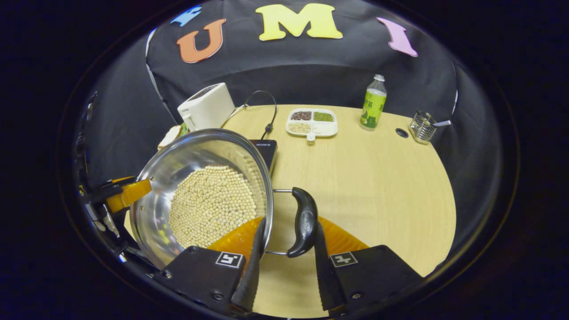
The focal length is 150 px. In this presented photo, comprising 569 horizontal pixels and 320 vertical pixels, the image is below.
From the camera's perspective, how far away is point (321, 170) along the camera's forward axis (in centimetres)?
33.3

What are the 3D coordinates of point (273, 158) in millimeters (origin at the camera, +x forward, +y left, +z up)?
(308, 27, 12)

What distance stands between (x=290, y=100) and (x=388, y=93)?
0.503 metres

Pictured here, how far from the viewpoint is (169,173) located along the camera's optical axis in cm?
20.6

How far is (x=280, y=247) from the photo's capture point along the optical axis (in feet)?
0.724

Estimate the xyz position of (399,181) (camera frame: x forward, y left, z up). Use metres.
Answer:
(0.272, -0.286, -0.050)

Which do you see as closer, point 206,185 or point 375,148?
point 206,185

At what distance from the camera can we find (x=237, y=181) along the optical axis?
0.215 m

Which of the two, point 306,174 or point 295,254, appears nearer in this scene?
point 295,254

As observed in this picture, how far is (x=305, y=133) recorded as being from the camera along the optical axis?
1.310 feet

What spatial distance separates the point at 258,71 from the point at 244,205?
2.075 ft

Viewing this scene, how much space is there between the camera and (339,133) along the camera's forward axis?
1.347ft

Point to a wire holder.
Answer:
[422,126]

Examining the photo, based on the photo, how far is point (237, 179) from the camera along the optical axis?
0.216m

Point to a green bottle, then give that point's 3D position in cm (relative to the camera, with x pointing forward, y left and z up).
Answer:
[372, 103], at (32.0, -25.0, 19.8)

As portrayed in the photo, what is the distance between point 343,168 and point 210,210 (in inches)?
11.94

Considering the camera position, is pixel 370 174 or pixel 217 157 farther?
pixel 370 174

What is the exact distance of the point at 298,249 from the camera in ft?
0.332

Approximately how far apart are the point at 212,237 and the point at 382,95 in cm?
52.5
